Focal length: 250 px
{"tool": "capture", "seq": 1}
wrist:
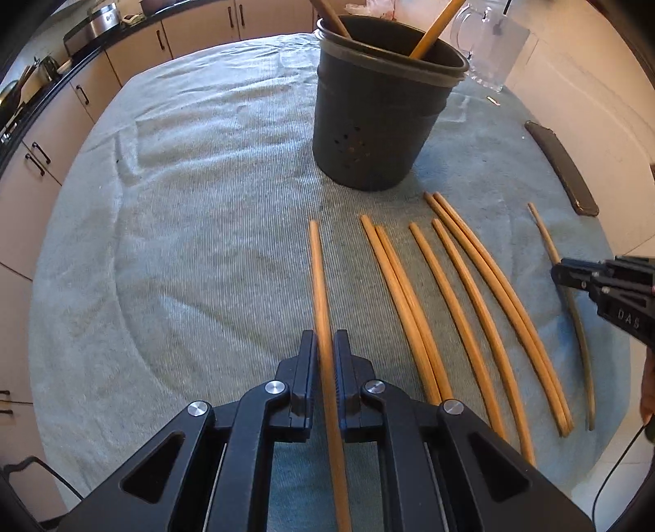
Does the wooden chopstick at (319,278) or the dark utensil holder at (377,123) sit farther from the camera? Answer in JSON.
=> {"value": "wooden chopstick"}
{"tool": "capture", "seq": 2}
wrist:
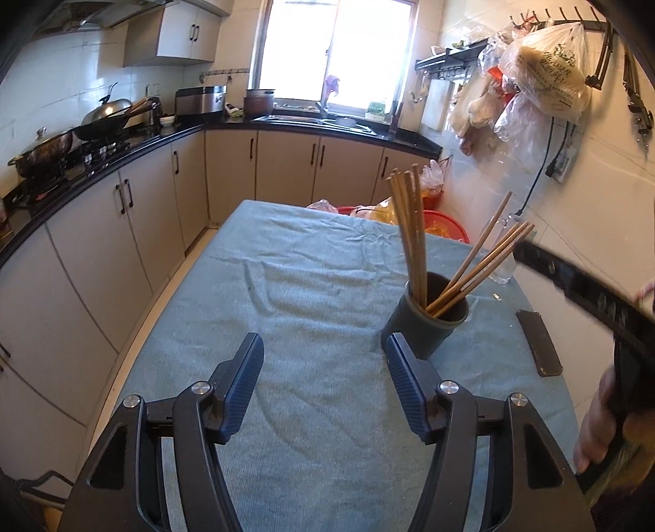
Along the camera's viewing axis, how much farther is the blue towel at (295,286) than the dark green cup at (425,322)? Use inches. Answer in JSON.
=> {"value_in": 5.3}
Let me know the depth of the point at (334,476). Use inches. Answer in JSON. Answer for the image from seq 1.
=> {"value_in": 4.0}
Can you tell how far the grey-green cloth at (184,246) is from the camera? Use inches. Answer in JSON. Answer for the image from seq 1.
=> {"value_in": 5.6}
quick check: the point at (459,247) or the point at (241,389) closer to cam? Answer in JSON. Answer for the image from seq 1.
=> {"value": "point at (241,389)"}
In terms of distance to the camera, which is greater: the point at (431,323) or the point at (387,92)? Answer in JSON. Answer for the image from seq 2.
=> {"value": "point at (387,92)"}
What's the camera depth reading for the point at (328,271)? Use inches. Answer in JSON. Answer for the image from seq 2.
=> {"value_in": 16.5}
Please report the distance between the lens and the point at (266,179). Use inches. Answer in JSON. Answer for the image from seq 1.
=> {"value_in": 6.4}
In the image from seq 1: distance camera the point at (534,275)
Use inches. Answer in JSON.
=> {"value_in": 6.0}
